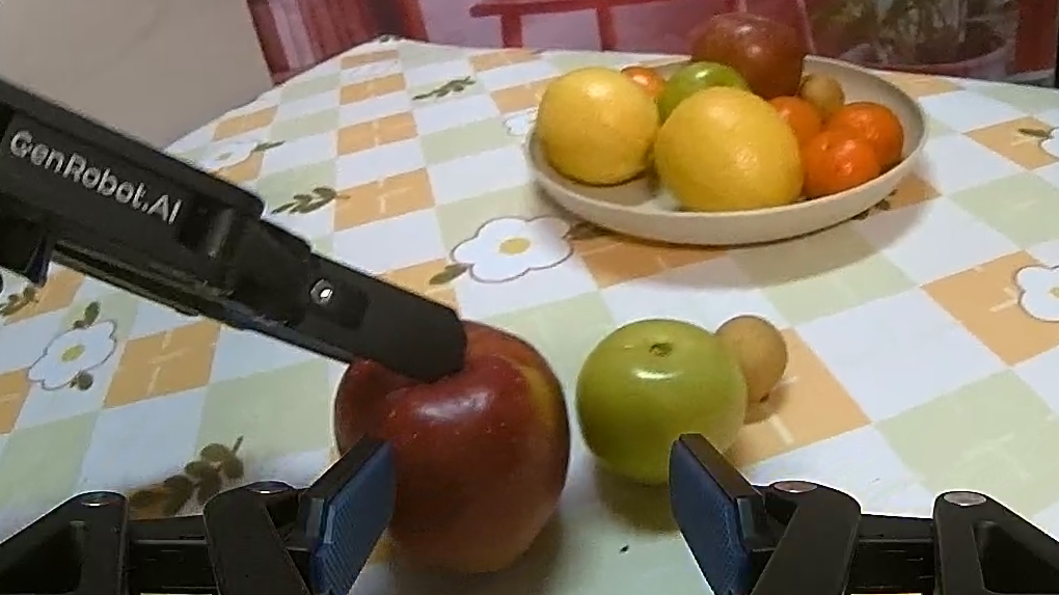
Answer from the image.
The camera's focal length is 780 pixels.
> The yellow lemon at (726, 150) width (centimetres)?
5.8 centimetres
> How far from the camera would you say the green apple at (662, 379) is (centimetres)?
19.6 centimetres
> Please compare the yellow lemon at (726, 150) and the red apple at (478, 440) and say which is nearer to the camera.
the red apple
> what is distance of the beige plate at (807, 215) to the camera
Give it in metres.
0.281 metres
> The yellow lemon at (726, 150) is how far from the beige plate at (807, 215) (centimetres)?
4.0 centimetres
